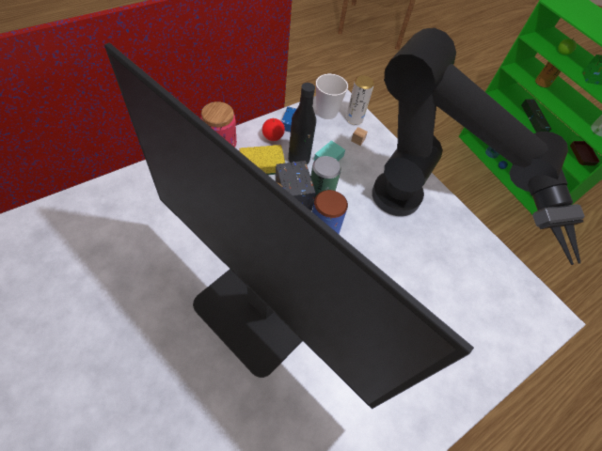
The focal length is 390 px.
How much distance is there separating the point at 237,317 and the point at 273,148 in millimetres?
447

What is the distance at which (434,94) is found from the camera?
28.92 inches

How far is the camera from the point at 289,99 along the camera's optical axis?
7.024ft

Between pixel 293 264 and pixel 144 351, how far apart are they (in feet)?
1.424

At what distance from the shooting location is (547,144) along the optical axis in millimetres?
869

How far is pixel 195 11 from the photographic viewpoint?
3.712ft

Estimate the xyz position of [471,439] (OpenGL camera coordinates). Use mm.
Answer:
(574, -719, -1315)

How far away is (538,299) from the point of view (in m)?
0.889

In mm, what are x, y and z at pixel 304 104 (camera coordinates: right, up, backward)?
(7, 272, -880)

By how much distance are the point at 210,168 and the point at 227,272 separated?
389mm

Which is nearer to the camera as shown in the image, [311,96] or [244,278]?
[244,278]

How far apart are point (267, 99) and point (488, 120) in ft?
3.234

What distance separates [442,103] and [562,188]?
13.74 inches

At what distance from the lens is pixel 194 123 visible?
45.2cm

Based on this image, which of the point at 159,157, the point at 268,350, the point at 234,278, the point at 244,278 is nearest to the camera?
the point at 159,157

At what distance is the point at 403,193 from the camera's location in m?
0.937

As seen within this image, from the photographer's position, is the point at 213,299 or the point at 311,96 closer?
the point at 213,299

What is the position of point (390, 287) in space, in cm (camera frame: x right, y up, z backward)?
(8.2, -5.6, -35.9)

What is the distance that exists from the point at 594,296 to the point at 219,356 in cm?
165.8

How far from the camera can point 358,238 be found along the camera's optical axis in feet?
3.059

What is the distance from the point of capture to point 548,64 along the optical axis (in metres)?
1.612

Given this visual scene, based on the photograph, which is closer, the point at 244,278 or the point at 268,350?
the point at 244,278

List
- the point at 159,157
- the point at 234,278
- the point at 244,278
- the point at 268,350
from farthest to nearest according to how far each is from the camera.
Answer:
the point at 234,278, the point at 268,350, the point at 244,278, the point at 159,157
